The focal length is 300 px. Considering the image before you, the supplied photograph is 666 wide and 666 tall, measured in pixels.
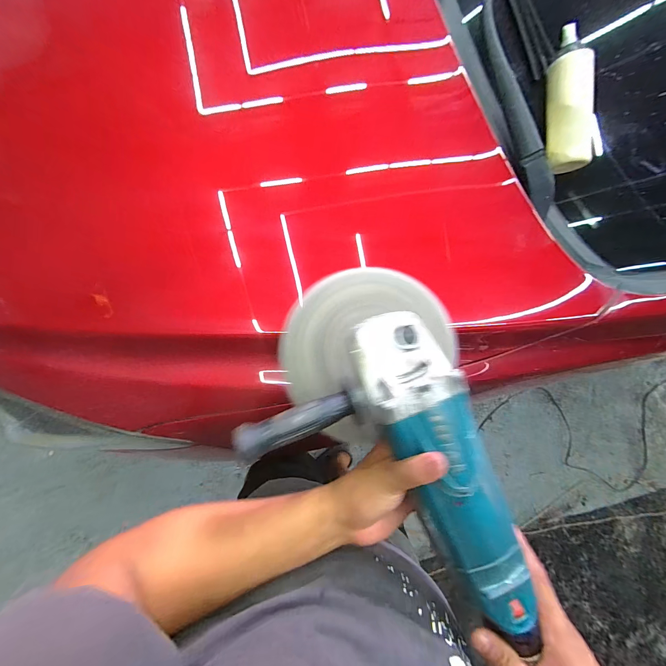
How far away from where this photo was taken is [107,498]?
46.60 inches

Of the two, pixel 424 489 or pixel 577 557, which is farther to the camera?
pixel 577 557

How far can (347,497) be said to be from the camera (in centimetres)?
29.1

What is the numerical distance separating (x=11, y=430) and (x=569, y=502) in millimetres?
2013

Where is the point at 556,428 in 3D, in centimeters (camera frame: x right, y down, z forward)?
(109.6, 46.8, 144.9)

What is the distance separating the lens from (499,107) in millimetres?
495

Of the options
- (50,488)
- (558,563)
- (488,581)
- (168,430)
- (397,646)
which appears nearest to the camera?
(397,646)

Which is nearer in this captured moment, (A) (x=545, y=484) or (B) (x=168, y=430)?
(B) (x=168, y=430)

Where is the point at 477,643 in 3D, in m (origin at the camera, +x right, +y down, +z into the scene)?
(0.130, 0.280, 0.267)

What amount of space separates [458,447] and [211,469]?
4.041ft

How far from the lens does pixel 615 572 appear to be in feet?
4.65

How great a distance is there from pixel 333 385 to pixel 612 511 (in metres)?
1.94

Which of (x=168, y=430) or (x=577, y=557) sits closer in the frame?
(x=168, y=430)

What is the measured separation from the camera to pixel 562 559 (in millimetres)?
1371

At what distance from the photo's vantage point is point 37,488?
1129 millimetres

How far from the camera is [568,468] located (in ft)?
4.71

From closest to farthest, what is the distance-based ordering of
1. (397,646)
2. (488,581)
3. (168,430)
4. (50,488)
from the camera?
(397,646) < (488,581) < (168,430) < (50,488)

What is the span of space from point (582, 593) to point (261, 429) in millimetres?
1991

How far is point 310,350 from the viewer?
0.38 meters

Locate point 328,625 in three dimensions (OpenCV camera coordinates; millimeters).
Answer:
(-4, 238, 240)

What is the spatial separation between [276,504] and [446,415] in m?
0.20

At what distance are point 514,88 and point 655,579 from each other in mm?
2286

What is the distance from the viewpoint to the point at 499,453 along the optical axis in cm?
140.7
